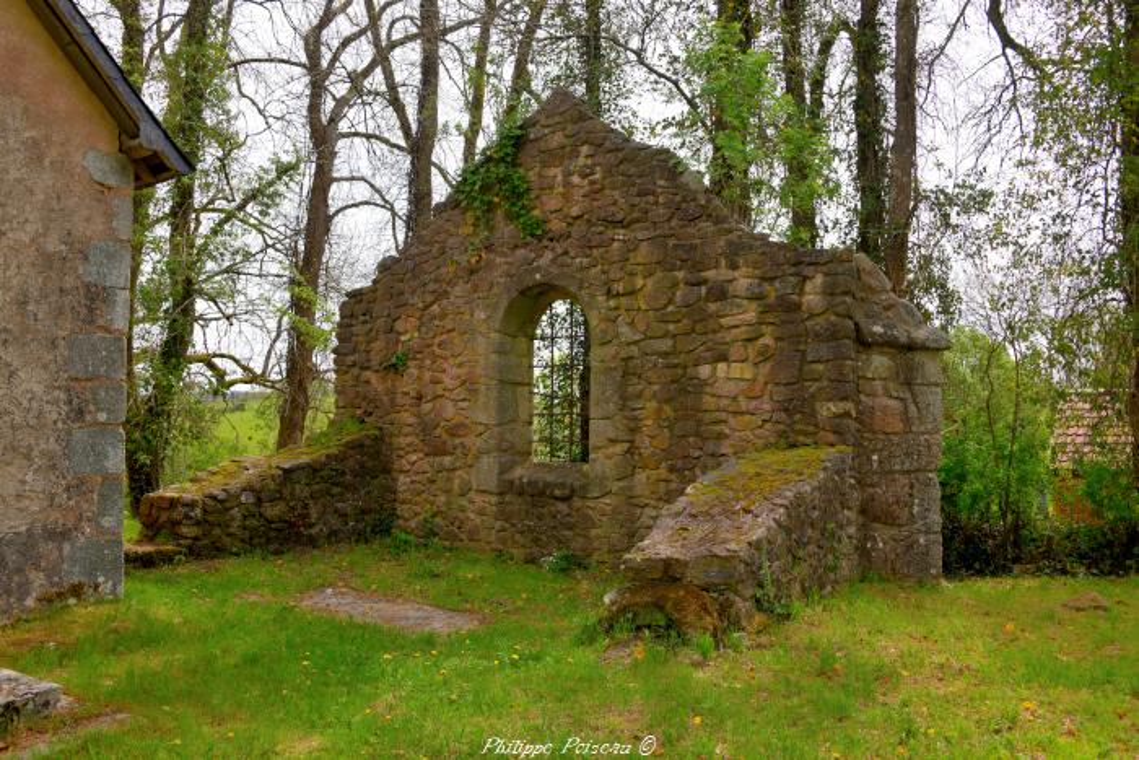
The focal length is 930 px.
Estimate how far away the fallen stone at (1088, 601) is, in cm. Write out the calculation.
Opposite edges: (1063, 604), (1107, 602)
Actual size ≈ 31.0 cm
Size in the image = √((1107 - 1063)² + (604 - 602)²) = 44 px
Depth = focal length · actual size / size in the image = 930 · 31.0 / 44 = 655.2 cm
